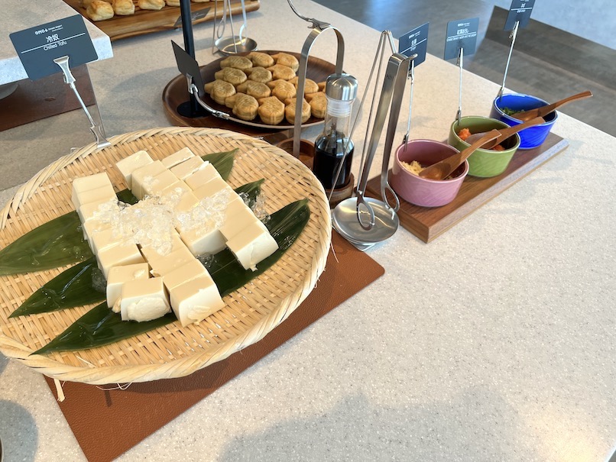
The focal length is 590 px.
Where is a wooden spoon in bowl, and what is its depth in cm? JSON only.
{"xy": [455, 159], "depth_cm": 73.3}
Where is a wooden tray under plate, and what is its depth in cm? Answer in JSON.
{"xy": [471, 192], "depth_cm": 78.7}
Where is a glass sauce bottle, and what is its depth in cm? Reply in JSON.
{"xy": [335, 132], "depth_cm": 72.3}
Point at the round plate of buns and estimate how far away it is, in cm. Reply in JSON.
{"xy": [263, 88], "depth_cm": 90.7}
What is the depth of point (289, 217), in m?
0.67
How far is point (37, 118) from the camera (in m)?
0.84
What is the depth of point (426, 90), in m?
1.06
